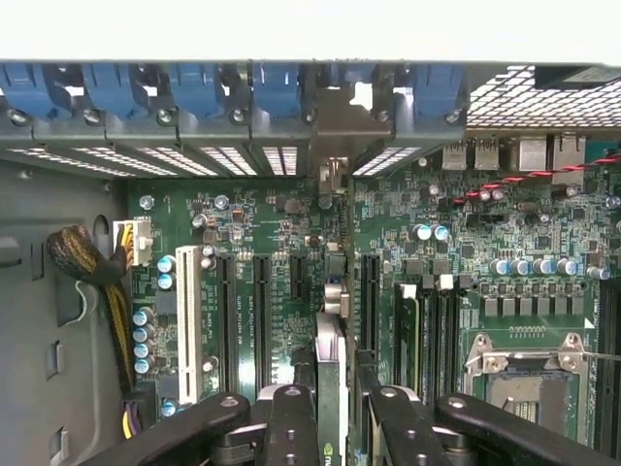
is the CPU socket located at 524,380 further away than 40 cm from cam
Answer: Nope.
From this vantage point, how far off is the gpu located at 330,359 in cm?
Answer: 13.5
Need to know the nearer one: the point at 321,260 or the point at 275,60.
Answer: point at 275,60
Which is nearer to the camera, would you say: the point at 72,19 or the point at 439,343?
Answer: point at 72,19
